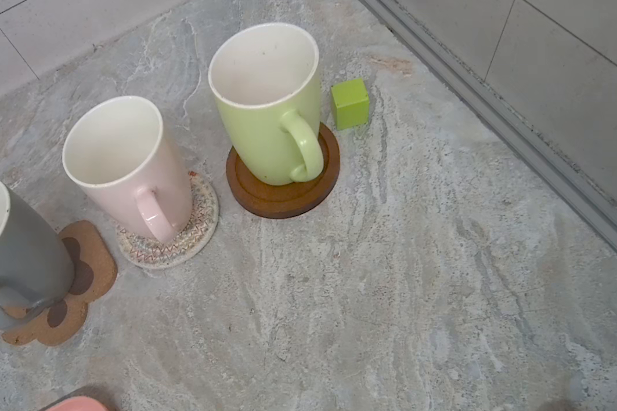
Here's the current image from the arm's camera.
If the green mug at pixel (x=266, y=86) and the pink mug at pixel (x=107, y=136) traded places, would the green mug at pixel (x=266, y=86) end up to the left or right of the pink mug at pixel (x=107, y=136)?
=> left
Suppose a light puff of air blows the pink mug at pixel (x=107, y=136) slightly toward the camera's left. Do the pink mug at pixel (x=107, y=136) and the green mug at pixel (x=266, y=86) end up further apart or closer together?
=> further apart
